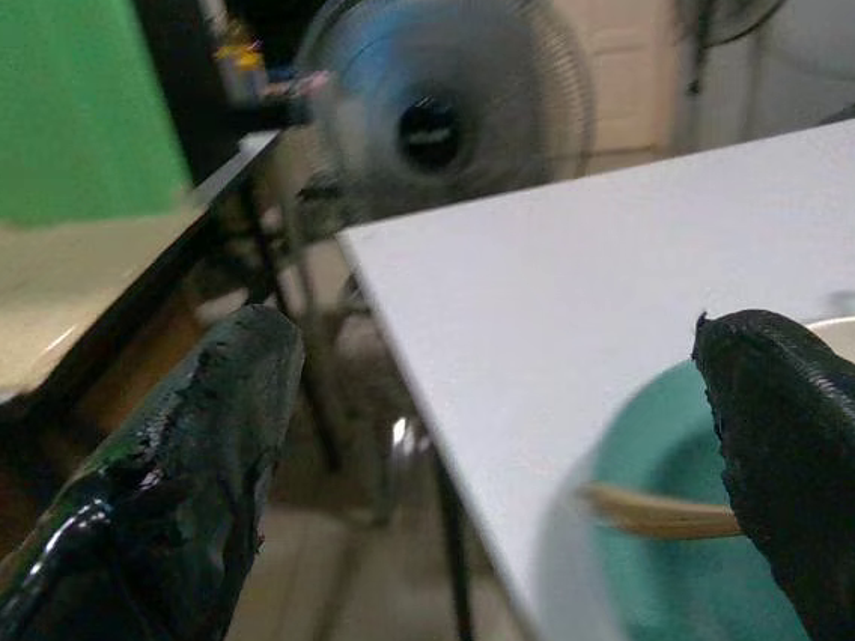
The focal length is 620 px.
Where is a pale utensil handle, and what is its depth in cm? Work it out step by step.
Position in the image: (663, 510)
Edge pixels: (655, 538), (662, 498)
Size in pixels = √((662 − 655)² + (538 − 498)²) = 41 px
Real size ≈ 1.4 cm
Distance = focal length × real size ÷ size in pixels = 620 × 1.4 ÷ 41 = 21.2 cm
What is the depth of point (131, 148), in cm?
65.2
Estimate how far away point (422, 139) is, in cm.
85.7
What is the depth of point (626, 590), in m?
0.199
